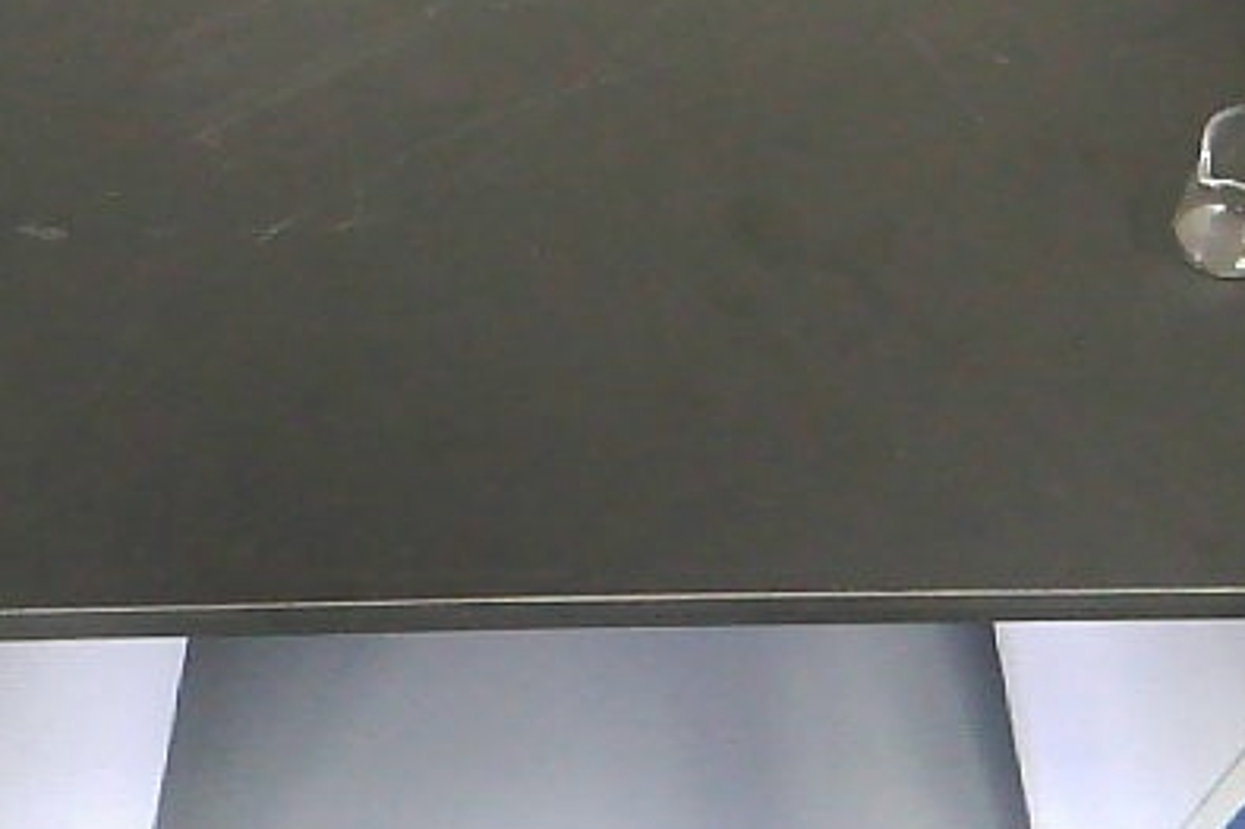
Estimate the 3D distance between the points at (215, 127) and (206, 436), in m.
0.160
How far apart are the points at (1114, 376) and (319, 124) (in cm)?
36.1
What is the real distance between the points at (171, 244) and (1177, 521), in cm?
42.1
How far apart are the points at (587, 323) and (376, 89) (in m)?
0.172
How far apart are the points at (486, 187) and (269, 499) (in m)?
0.170
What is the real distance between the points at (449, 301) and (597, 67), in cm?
15.2
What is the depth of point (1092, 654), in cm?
105.9
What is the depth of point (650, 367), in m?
0.620
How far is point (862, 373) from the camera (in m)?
0.618
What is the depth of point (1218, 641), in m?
0.833
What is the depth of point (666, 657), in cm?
134.5
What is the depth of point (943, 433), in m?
0.600
